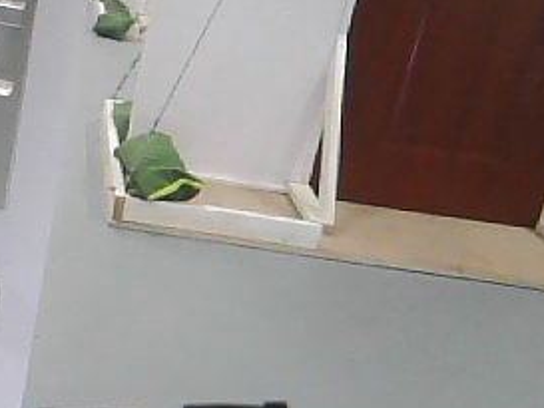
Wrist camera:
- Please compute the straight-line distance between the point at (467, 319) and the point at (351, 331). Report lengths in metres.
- 0.388 metres
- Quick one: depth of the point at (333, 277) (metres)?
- 2.781 metres
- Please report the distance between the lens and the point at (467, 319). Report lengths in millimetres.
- 2695 millimetres
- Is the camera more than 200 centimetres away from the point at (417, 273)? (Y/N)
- Y
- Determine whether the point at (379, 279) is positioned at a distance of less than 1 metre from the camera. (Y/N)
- N
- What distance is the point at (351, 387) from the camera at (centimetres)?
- 219.4 centimetres
